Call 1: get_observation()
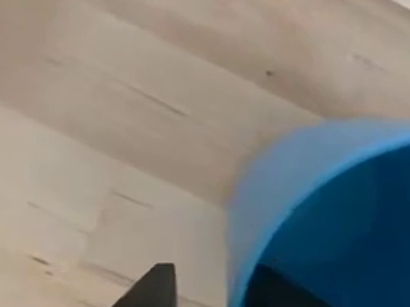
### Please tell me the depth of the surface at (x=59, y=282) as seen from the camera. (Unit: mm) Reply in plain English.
The surface at (x=59, y=282) is at a depth of 195 mm.

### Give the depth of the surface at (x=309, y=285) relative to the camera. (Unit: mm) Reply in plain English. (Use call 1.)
From where the picture was taken, the surface at (x=309, y=285) is about 191 mm away.

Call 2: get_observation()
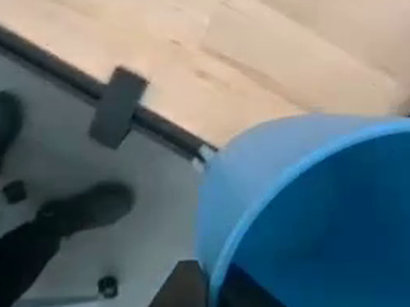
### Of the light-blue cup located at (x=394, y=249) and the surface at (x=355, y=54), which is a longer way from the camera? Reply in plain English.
When the light-blue cup located at (x=394, y=249) and the surface at (x=355, y=54) are compared by camera distance, the farther is the surface at (x=355, y=54).

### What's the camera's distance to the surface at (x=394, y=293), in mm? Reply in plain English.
Looking through the camera, the surface at (x=394, y=293) is about 153 mm away.

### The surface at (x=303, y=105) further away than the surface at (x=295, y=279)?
yep

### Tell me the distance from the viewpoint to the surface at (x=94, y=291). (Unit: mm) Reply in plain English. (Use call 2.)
The surface at (x=94, y=291) sits 1473 mm from the camera.

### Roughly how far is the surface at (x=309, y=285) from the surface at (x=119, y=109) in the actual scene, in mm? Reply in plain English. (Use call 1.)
Measured in 3D, the distance from the surface at (x=309, y=285) to the surface at (x=119, y=109) is 96 mm.

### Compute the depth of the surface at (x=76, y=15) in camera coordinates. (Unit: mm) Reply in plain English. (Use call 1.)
Seen from the camera, the surface at (x=76, y=15) lies at a depth of 180 mm.

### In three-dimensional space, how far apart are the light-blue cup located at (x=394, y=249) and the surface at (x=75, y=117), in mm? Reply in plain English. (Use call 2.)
The light-blue cup located at (x=394, y=249) and the surface at (x=75, y=117) are 1183 mm apart.

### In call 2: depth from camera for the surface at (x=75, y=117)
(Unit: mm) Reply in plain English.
The surface at (x=75, y=117) sits 1272 mm from the camera.

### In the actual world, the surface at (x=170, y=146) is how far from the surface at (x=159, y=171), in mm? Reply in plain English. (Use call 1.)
The surface at (x=159, y=171) lies at a distance from the surface at (x=170, y=146) of about 10 mm.

